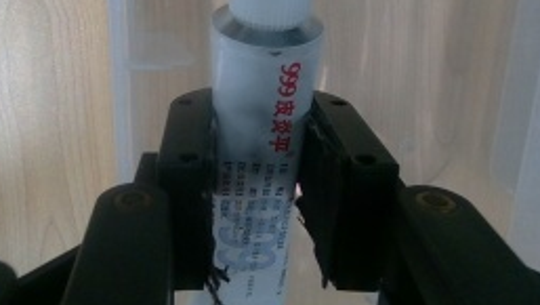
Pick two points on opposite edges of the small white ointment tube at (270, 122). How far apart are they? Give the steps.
Physical span ≈ 1.8 cm
Edge pixels: (216, 117), (303, 126)
Span in pixels = √((303 − 216)² + (126 − 117)²) = 87 px
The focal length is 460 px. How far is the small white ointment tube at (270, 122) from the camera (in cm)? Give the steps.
Distance from the camera = focal length × physical span / span in pixels = 460 × 1.8 / 87 = 9.5 cm
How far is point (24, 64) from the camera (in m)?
0.218
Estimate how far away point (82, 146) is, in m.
0.233
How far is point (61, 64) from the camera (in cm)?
22.1
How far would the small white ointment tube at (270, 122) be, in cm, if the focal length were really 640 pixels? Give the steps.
Distance from the camera = focal length × physical span / span in pixels = 640 × 1.8 / 87 = 13.2 cm
